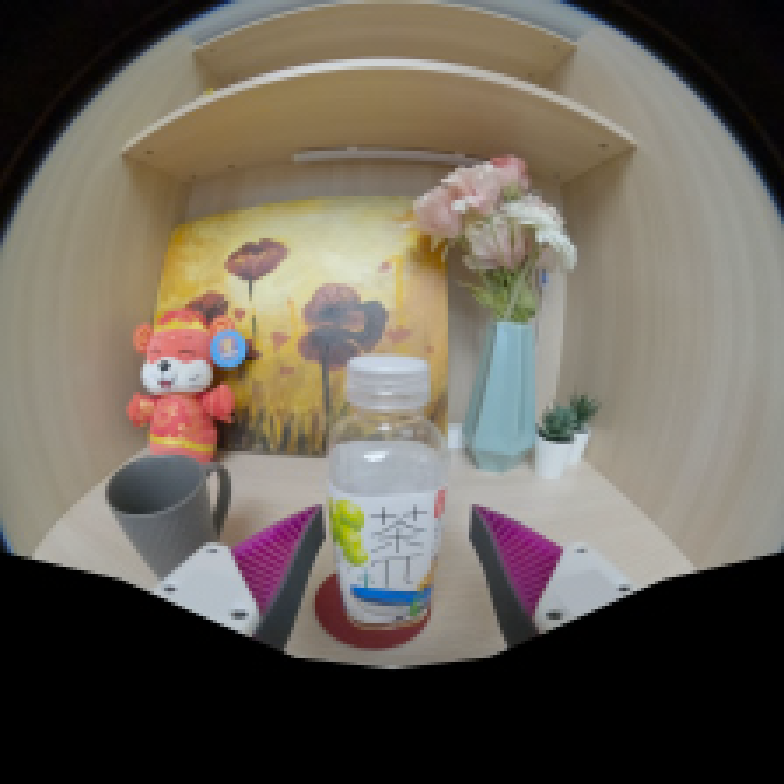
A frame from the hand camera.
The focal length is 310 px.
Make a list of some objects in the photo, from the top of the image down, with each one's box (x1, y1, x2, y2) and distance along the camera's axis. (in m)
pink flower bouquet: [413, 154, 578, 322]; 0.306 m
yellow flower painting: [158, 196, 448, 455]; 0.412 m
red plush toy: [126, 312, 234, 462]; 0.332 m
light blue vase: [462, 322, 536, 472]; 0.370 m
clear plastic bottle: [329, 354, 448, 630]; 0.135 m
small potted succulent: [567, 392, 598, 466]; 0.389 m
small potted succulent: [536, 402, 578, 480]; 0.378 m
gray mug: [105, 455, 231, 578]; 0.185 m
dark red coaster: [315, 574, 430, 648]; 0.190 m

